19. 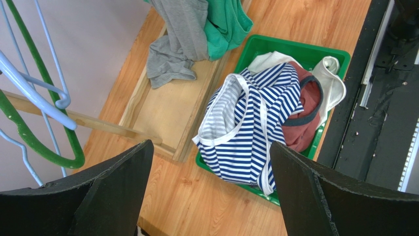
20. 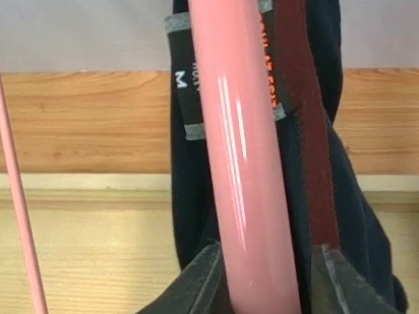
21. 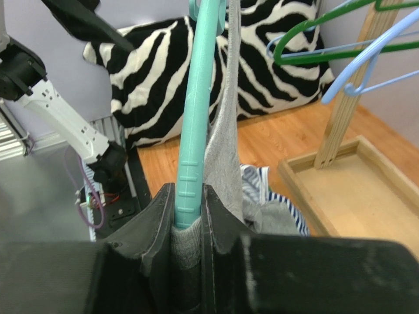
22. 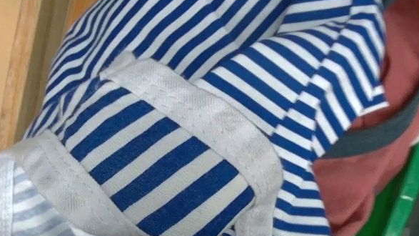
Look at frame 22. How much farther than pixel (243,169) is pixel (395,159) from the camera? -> about 18.6 centimeters
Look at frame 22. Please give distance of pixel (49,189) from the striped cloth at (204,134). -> about 4.7 centimeters
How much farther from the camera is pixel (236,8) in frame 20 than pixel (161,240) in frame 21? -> 5.3 centimeters
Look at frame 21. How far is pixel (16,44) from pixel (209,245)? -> about 61.5 centimeters
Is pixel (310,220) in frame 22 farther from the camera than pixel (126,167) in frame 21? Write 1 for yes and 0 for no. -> 0
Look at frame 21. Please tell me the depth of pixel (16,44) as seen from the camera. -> about 50.4 centimeters
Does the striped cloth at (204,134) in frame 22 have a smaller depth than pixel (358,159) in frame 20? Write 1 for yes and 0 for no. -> 1
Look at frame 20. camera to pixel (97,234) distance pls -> about 62.0 centimeters
